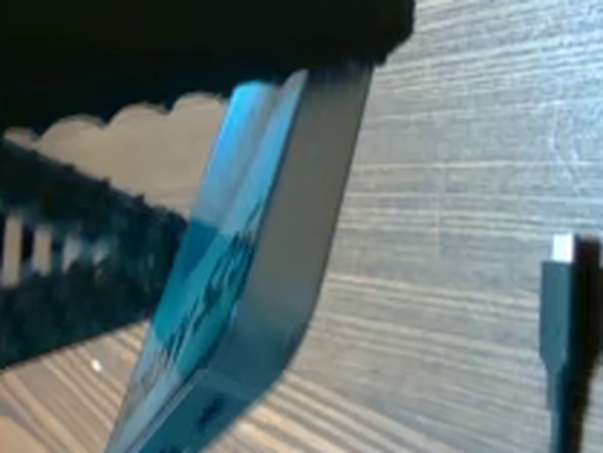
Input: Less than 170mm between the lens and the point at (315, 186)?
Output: yep
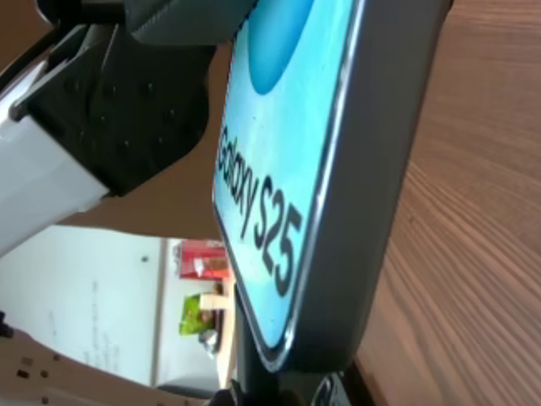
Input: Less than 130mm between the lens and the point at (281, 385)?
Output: yep
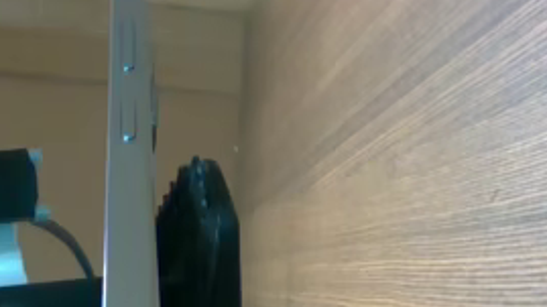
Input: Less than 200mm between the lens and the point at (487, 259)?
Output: nope
